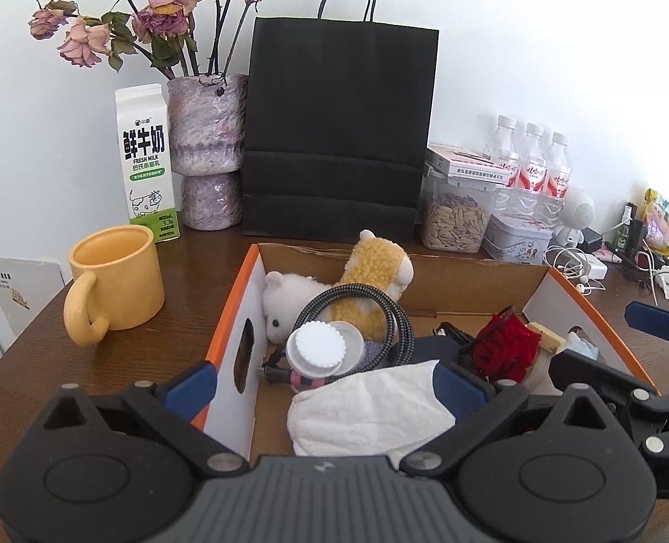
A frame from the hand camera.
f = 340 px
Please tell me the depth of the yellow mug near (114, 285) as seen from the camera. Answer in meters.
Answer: 0.264 m.
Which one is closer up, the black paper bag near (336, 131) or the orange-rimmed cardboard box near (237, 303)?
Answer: The orange-rimmed cardboard box.
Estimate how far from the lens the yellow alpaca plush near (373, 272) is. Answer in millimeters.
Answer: 278 mm.
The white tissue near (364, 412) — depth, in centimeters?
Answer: 20.0 cm.
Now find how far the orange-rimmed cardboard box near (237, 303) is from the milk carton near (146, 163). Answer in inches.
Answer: 11.9 in.
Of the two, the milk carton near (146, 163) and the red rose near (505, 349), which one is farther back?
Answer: The milk carton.
